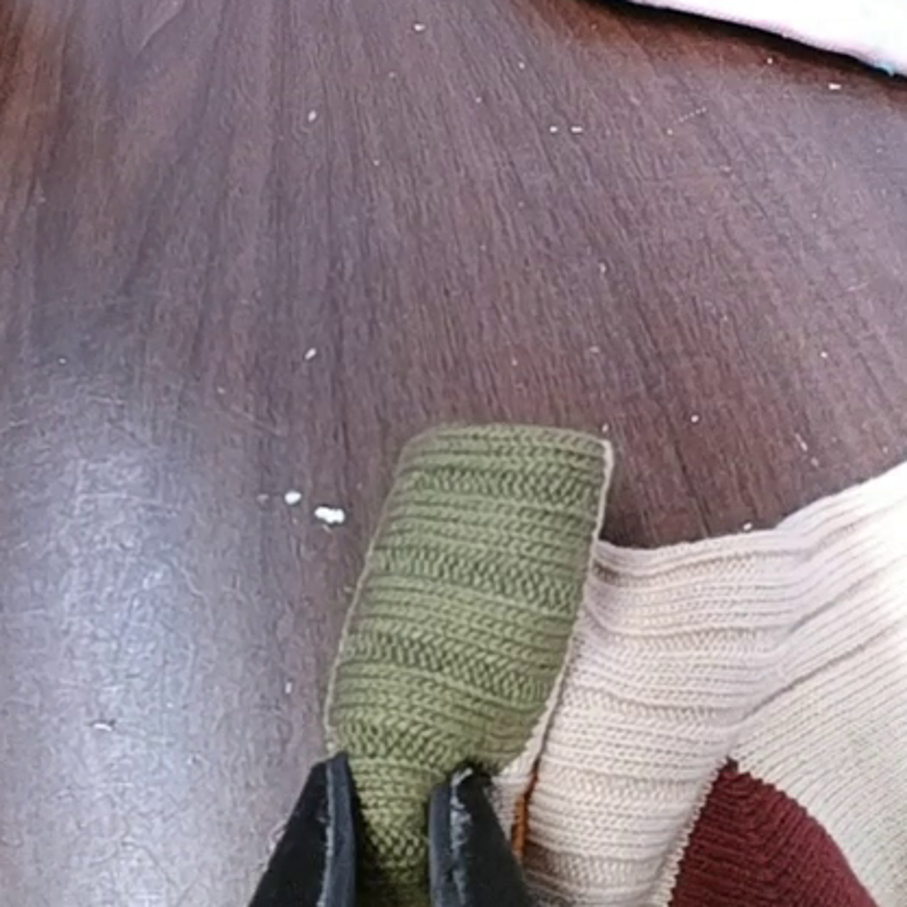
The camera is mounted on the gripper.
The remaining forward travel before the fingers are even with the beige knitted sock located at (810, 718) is 0.007 meters.
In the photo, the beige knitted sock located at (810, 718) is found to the right of the gripper.
